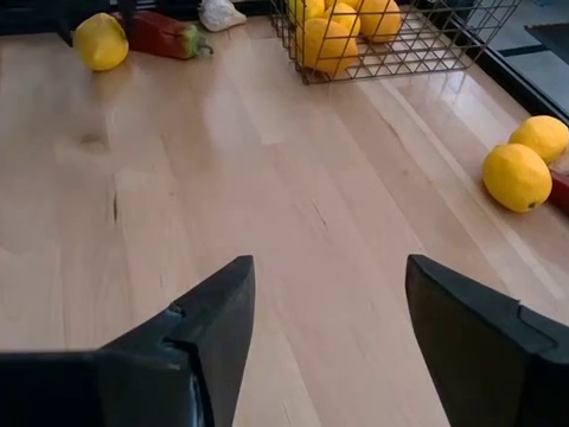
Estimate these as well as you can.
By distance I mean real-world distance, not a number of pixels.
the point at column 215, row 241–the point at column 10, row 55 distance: 13.3in
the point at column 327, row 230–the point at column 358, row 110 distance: 6.8in
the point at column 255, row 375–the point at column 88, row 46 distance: 14.4in
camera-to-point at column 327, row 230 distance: 12.9in
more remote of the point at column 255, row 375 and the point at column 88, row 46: the point at column 88, row 46
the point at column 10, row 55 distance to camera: 16.7in
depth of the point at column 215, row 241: 12.2in
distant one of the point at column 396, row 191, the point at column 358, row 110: the point at column 358, row 110
